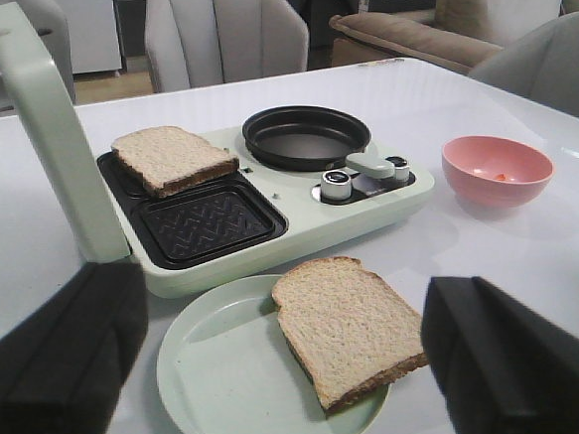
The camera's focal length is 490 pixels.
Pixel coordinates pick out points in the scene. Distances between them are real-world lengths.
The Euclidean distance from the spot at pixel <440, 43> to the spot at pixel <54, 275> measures 148.1 cm.
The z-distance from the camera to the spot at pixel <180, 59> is 134.3 cm.
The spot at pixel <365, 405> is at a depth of 37.7 cm.
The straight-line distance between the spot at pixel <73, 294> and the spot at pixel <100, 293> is 0.5 cm.
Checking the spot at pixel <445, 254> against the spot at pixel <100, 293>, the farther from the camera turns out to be the spot at pixel <445, 254>.
